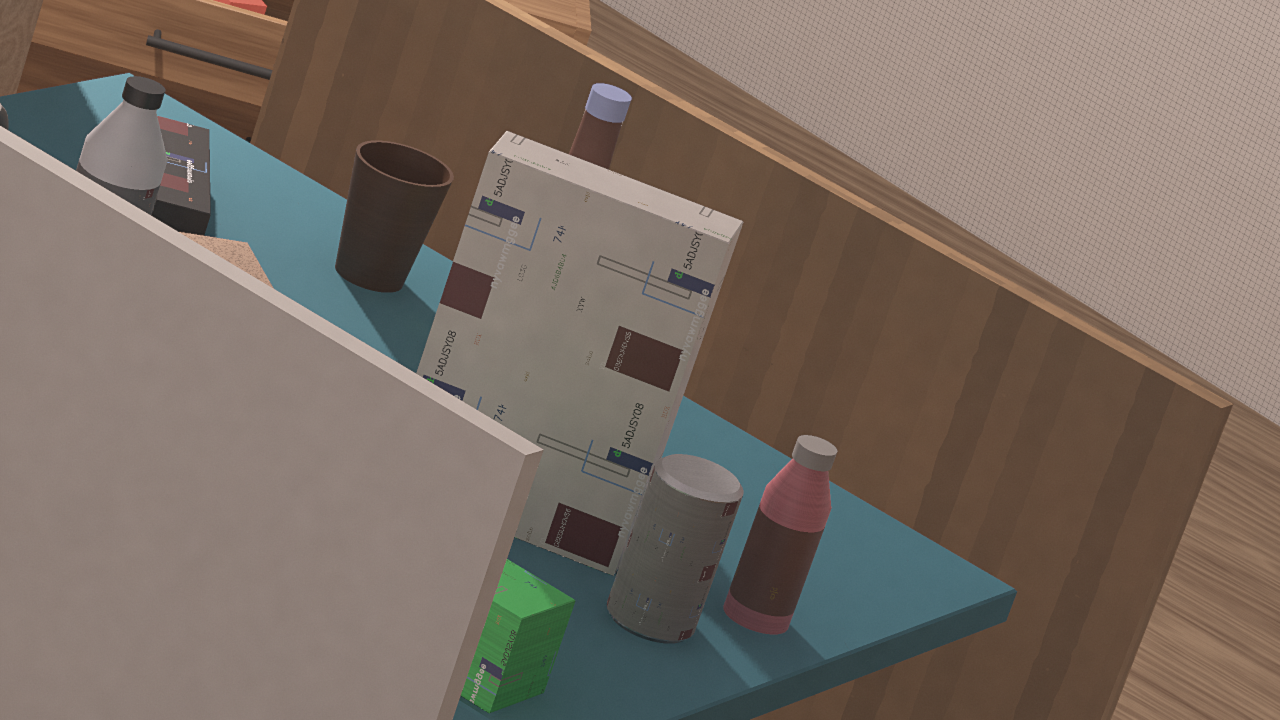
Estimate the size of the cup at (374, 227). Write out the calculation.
Physical span ~ 12.0 cm
Edge pixels: (349, 281), (412, 147)
Span in pixels = sqrt((412 - 349)**2 + (281 - 147)**2) = 148 px
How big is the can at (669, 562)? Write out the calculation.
Physical span ~ 13.4 cm
Edge pixels: (643, 637), (706, 459)
Span in pixels = sqrt((706 - 643)**2 + (637 - 459)**2) = 189 px
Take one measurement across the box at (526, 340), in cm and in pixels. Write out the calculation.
Physical span ~ 18.7 cm
Edge pixels: (437, 310), (682, 395)
Span in pixels = sqrt((682 - 437)**2 + (395 - 310)**2) = 259 px
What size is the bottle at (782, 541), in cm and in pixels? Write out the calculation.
Physical span ~ 14.9 cm
Edge pixels: (751, 629), (819, 438)
Span in pixels = sqrt((819 - 751)**2 + (629 - 438)**2) = 203 px
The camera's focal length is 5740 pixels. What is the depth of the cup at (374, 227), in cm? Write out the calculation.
Distance = focal length * physical span / span in pixels = 5740 * 12.0 / 148 = 465.4 cm
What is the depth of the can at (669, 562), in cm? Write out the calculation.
Distance = focal length * physical span / span in pixels = 5740 * 13.4 / 189 = 407.0 cm
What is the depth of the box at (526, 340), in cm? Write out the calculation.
Distance = focal length * physical span / span in pixels = 5740 * 18.7 / 259 = 414.4 cm
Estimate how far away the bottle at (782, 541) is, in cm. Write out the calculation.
Distance = focal length * physical span / span in pixels = 5740 * 14.9 / 203 = 421.3 cm
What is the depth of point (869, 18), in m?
7.86
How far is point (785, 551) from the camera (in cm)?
411.8
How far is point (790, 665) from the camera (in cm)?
410.9
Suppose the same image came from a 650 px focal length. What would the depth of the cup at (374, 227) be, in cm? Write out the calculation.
Distance = focal length * physical span / span in pixels = 650 * 12.0 / 148 = 52.7 cm
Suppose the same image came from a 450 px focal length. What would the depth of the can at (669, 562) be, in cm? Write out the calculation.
Distance = focal length * physical span / span in pixels = 450 * 13.4 / 189 = 31.9 cm
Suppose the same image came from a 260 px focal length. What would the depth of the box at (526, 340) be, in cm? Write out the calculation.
Distance = focal length * physical span / span in pixels = 260 * 18.7 / 259 = 18.8 cm
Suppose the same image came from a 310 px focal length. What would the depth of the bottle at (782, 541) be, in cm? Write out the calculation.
Distance = focal length * physical span / span in pixels = 310 * 14.9 / 203 = 22.8 cm
